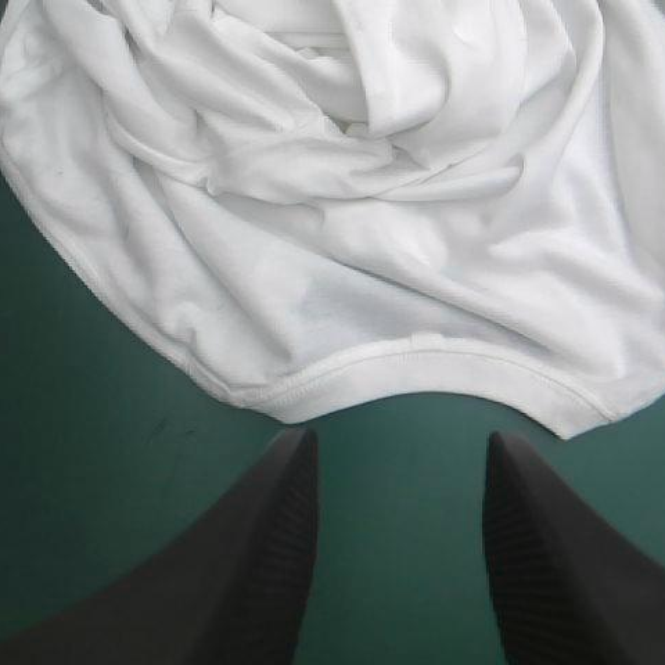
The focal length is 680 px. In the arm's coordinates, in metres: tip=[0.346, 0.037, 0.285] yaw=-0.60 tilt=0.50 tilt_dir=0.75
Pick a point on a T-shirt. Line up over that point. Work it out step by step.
T-shirt: pixel (342, 204)
Where the gripper would land: (344, 418)
Error right in the picture ≈ -0.003 m
Error up in the picture ≈ 0.101 m
Picture right, in the arm's axes = (cos(yaw), sin(yaw)) = (cos(-0.60), sin(-0.60)) = (0.825, -0.565)
Picture up, in the arm's axes = (-sin(yaw), cos(yaw)) = (0.565, 0.825)
Move = error right × picture right + error up × picture up = -0.003 × (0.825, -0.565) + 0.101 × (0.565, 0.825) = (0.055, 0.085) m
Target = tip + move = (0.346, 0.037) + (0.055, 0.085) = (0.401, 0.122) m
Distance to move = √(0.055² + 0.085²) = 0.101 m
Lined up before moving (within 0.02 m)? 0.101 ≥ 0.02, so no
